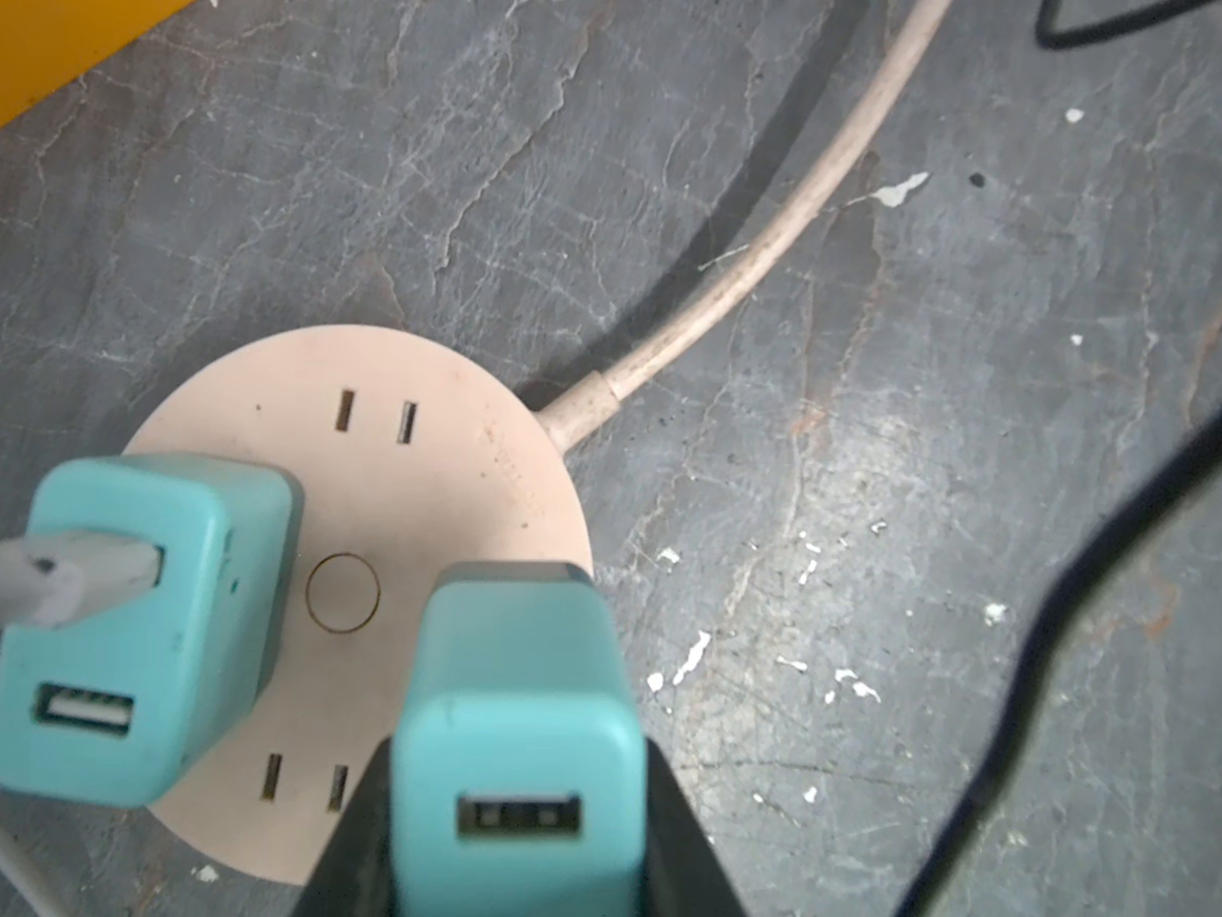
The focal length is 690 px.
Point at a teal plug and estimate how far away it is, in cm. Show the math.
Location: (516, 752)
Edges: (393, 773), (646, 773)
Size in the image = 646 - 393 = 253 px
Physical size ≈ 2.5 cm
Distance from the camera = focal length × physical size / size in the image = 690 × 2.5 / 253 = 6.8 cm
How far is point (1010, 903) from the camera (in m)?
0.168
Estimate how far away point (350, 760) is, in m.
0.134
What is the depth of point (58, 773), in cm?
8.9
